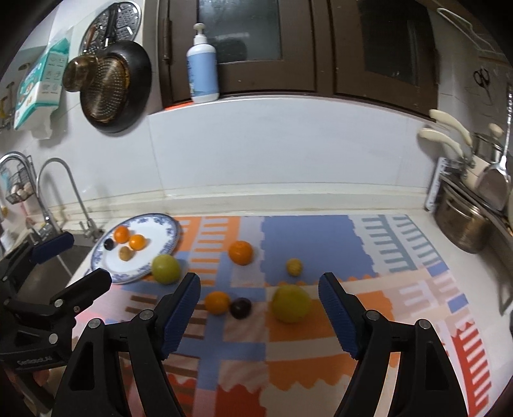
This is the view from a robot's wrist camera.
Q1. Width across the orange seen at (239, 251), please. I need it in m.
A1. 0.039 m

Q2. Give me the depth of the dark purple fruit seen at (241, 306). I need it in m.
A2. 0.229 m

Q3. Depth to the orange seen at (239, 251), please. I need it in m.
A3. 0.304 m

